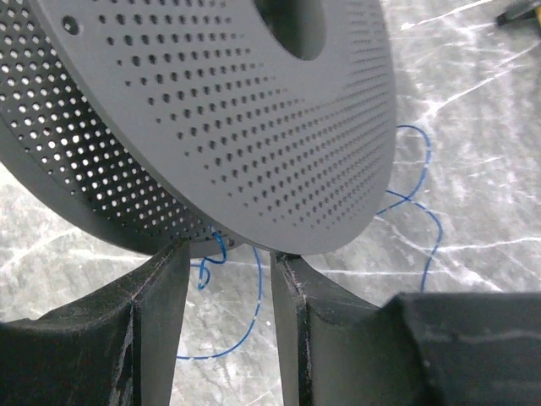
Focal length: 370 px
**Question:** If this photo were rotated 180 degrees, which side would the dark grey perforated plastic spool at pixel <39, 126> be on, left or right?
**Answer:** right

**Question:** As a diptych made by cutting this image in two, which panel shows the dark grey perforated plastic spool at pixel <39, 126>, left or right?
**Answer:** left

